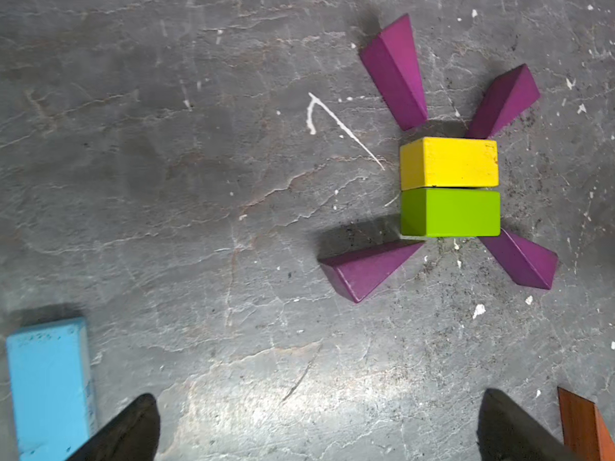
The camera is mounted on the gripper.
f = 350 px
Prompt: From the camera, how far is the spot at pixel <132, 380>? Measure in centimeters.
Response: About 19.0 cm.

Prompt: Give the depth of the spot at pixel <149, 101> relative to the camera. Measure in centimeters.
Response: About 19.2 cm.

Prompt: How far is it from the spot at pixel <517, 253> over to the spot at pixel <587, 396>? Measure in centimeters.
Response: About 16.2 cm.

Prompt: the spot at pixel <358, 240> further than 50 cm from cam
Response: No.

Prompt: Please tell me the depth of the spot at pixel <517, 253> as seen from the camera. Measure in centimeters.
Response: About 23.9 cm.

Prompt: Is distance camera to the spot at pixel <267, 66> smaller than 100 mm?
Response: No.

